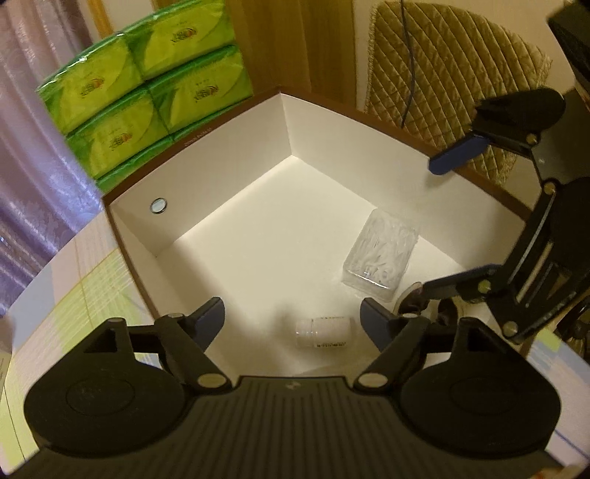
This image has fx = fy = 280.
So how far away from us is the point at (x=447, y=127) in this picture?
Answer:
54.4 cm
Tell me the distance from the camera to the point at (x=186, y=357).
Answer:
6.9 cm
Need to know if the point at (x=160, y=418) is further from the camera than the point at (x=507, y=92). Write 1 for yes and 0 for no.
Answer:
0
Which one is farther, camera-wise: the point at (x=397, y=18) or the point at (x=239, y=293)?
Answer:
The point at (x=397, y=18)
